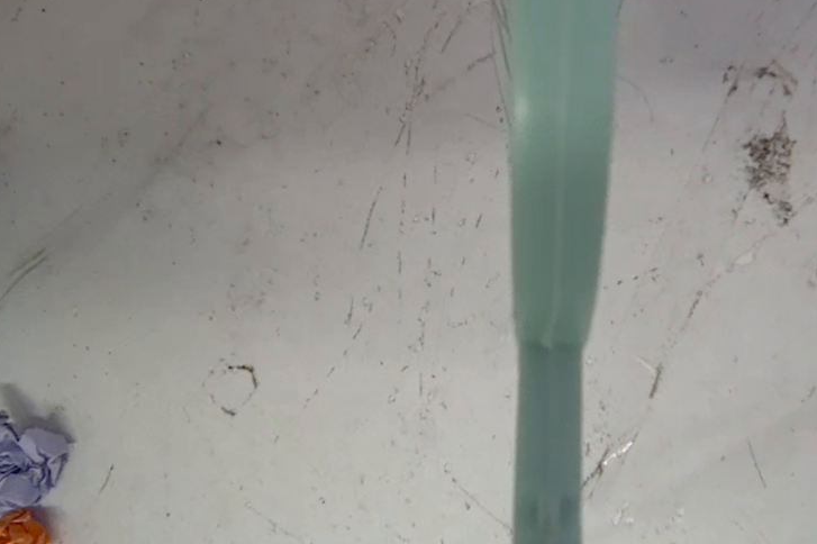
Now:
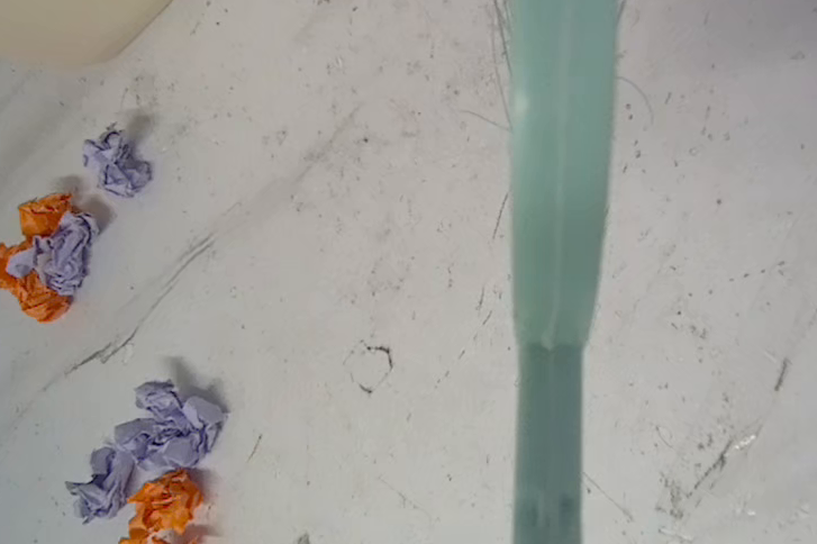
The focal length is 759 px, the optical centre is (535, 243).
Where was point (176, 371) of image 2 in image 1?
[11, 400]
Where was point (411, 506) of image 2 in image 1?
[282, 532]
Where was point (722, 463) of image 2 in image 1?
[599, 472]
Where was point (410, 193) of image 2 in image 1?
[270, 201]
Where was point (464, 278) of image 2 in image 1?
[331, 290]
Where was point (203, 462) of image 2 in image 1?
[47, 499]
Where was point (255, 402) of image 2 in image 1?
[104, 431]
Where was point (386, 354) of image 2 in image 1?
[249, 373]
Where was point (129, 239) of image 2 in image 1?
out of view
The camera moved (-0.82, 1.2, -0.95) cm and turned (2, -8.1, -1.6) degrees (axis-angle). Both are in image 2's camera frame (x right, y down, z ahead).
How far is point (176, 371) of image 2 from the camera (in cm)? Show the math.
In image 1: (11, 400)
Lens distortion: small, but non-square pixels can throw off triangulation
Depth by eye ~ 36.6 cm
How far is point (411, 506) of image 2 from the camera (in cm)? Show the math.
In image 1: (282, 532)
Lens distortion: small, but non-square pixels can throw off triangulation
Depth by eye ~ 30.5 cm
